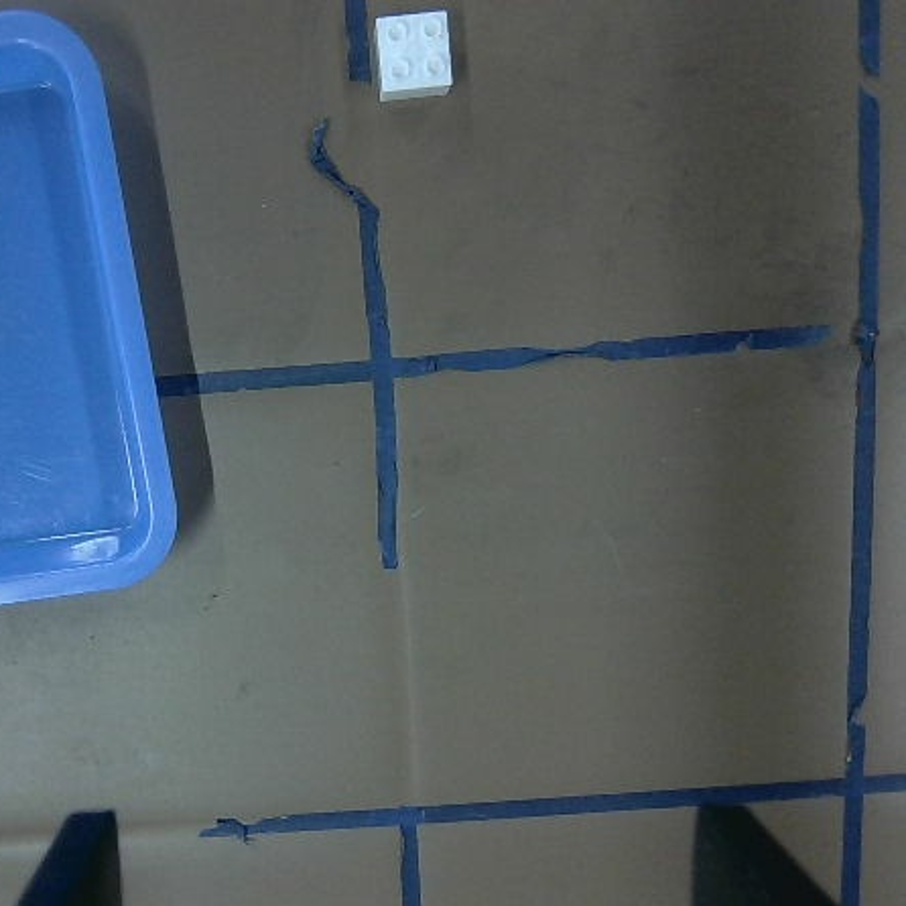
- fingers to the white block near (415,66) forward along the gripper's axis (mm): 286
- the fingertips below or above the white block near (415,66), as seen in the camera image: below
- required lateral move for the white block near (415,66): right
